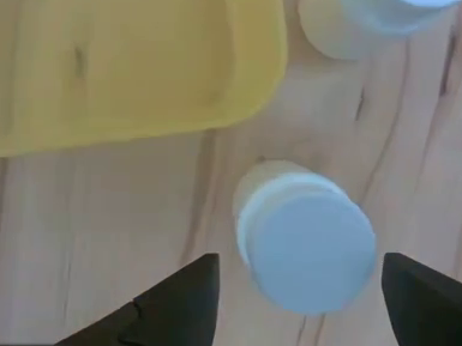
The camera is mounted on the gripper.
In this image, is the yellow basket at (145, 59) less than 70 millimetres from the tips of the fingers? No.
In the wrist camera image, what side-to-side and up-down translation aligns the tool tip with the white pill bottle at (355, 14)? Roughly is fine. Right: 15 millimetres, up: 67 millimetres.
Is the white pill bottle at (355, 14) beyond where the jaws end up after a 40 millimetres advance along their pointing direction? No.
